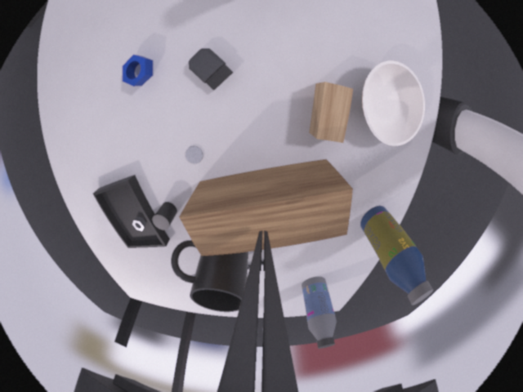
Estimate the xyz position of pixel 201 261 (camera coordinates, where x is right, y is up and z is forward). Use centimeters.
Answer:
(-7.6, -8.3, 20.8)

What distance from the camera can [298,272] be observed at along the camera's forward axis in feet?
1.011

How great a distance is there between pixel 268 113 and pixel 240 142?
4.2 cm

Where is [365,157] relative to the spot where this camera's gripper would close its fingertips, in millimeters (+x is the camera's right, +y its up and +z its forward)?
(125, 76, 54)

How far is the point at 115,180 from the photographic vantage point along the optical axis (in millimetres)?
204

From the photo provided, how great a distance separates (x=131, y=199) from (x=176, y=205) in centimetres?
7.6

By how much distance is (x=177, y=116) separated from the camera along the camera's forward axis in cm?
16.7

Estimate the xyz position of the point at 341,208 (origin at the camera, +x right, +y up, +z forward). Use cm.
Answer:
(6.9, -1.0, 14.5)

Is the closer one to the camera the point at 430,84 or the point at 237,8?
the point at 237,8

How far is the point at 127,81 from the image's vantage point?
125 mm

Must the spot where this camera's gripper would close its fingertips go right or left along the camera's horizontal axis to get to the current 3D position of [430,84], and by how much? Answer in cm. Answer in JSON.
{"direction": "right", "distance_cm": 22.6}

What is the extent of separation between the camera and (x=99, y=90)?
0.135 metres

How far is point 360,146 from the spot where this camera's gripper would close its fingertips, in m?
0.152

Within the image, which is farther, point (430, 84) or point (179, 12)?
point (430, 84)

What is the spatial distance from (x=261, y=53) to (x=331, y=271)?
363 millimetres

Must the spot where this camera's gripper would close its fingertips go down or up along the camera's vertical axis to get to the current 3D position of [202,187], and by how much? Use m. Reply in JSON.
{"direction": "up", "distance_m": 0.038}

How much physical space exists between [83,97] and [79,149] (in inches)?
3.27

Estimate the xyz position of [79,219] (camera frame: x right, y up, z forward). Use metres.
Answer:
(-0.400, -0.051, 0.247)

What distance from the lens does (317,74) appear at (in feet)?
0.481

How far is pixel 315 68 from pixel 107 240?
1.503 feet

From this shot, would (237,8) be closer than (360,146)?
Yes

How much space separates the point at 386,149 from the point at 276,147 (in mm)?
142

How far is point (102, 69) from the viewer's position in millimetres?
121

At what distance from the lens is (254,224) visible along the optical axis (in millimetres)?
153

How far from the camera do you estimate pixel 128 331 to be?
114.8cm
